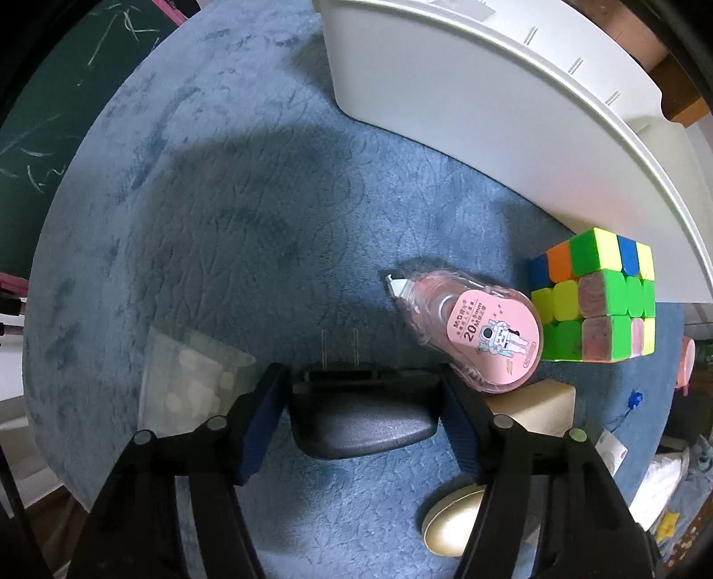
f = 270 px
depth reading for the dark grey plug adapter near (361, 423): 9.3 cm.
lens-to-blue carpeted table near (223, 223) distance: 11.8 cm.
measured depth of the pink correction tape near (481, 334): 10.3 cm.
